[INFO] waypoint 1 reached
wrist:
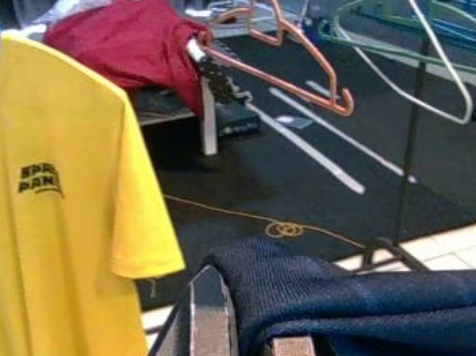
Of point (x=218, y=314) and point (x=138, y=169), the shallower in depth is point (x=218, y=314).
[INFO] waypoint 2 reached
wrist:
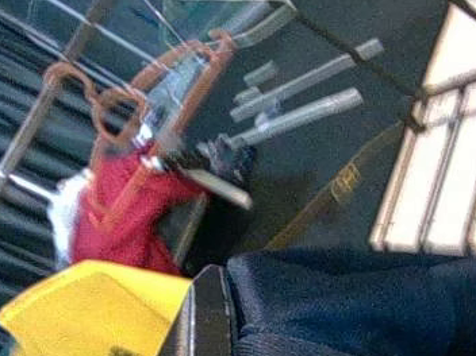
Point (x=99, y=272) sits 64.6 cm from the camera.
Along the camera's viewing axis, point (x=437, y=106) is 110.4 cm out.
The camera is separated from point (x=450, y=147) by 105.0 cm.
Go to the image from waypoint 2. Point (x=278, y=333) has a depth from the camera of 7.8 cm.
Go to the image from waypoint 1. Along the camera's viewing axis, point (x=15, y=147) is 58.8 cm out.
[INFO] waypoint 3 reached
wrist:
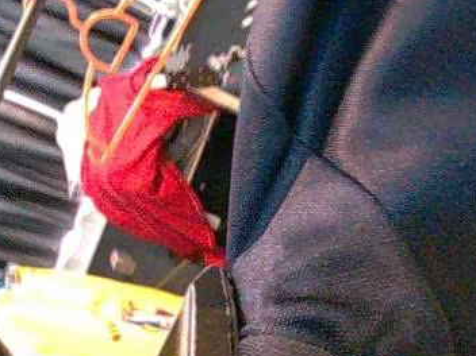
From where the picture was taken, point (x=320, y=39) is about 9.7 cm away.
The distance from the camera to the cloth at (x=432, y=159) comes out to 8.8 cm.
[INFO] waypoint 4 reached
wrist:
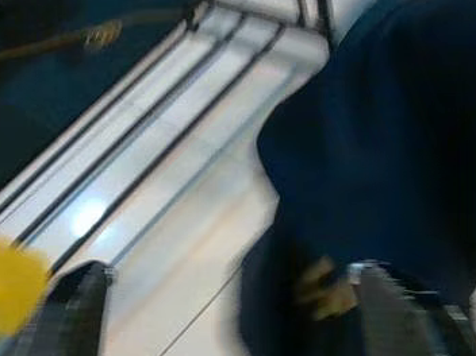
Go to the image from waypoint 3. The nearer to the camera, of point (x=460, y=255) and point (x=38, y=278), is point (x=460, y=255).
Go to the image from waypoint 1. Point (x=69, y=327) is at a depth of 68.6 cm.
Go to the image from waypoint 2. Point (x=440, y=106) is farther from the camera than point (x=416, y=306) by 100.7 cm.
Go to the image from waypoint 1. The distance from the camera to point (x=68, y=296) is 66.7 cm.
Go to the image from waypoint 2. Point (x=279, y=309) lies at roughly 8.4 cm from the camera.
